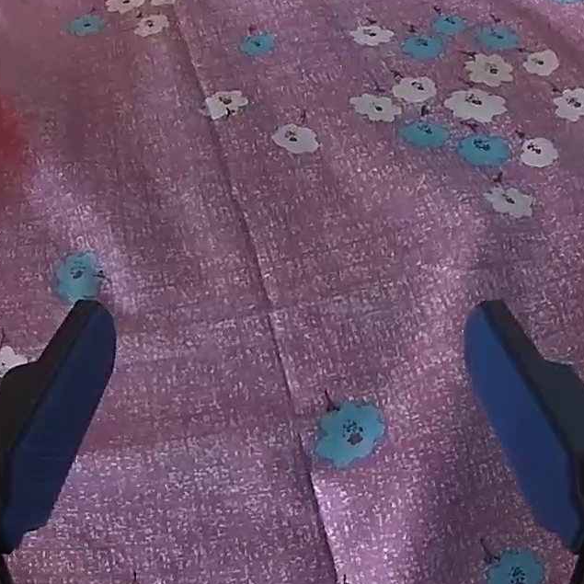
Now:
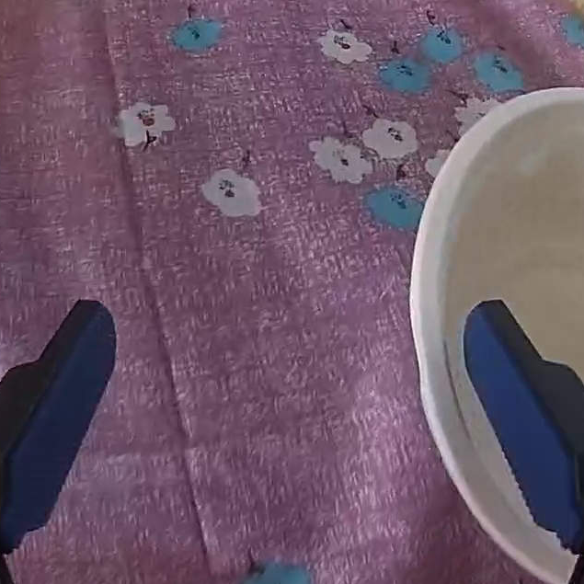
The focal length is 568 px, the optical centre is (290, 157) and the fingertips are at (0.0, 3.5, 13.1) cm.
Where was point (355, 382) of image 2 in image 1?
[403, 255]
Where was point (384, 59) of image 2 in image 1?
[404, 38]
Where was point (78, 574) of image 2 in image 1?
[182, 424]
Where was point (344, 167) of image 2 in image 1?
[379, 112]
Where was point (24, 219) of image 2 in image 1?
[139, 176]
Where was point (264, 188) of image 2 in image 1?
[319, 132]
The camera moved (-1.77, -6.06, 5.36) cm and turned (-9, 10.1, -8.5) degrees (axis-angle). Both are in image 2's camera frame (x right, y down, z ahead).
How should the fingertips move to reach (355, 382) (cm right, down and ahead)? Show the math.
Same point in image 1: (403, 255)
Lens distortion: large, but it mostly cancels out here
Without the rotation = (403, 255) rotated by (9, -10.1, 8.5) degrees = (292, 172)
Shift in y = 172 - 382 = -210 px
Pixels from centre = 172 - 157 = 15 px
Depth = (focal length * move down - pixels from centre * move ahead) / shift = (568 * (-6.06) - 15 * 5.36) / (-210) = (-3442.08 - 80.4) / (-210) = -3522.48 / (-210) = 16.8 cm
Right of the camera ~ 2.0 cm
Down from the camera ~ 7.1 cm
Offset = (right, down, depth) - fingertips = (2.0, 7.1, 16.8) - (0.0, 3.5, 13.1) = (2.0, 3.6, 3.7) cm
Would closing now pinch that exact spot? no
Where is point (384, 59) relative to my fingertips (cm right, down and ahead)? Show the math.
Same point in image 1: (404, 38)
Lens distortion: small
Without the rotation = (404, 38) rotated by (9, -10.1, 8.5) degrees = (329, -44)
Shift in y = -44 - 59 = -103 px
Pixels from centre = -44 - 157 = -201 px
Depth = (focal length * move down - pixels from centre * move ahead) / shift = (568 * (-6.06) - (-201) * 5.36) / (-103) = (-3442.08 - (-1077.36)) / (-103) = -2364.72 / (-103) = 23.0 cm
Right of the camera = (x - centre x) * depth / focal length = (384 - 290) * 23.0 / 568 = 3.8 cm
Down from the camera = (y - centre y) * depth / focal length = (59 - 157) * 23.0 / 568 = -4.0 cm
Offset = (right, down, depth) - fingertips = (3.8, -4.0, 23.0) - (0.0, 3.5, 13.1) = (3.8, -7.5, 9.9) cm
Would closing now pinch that exact spot? no
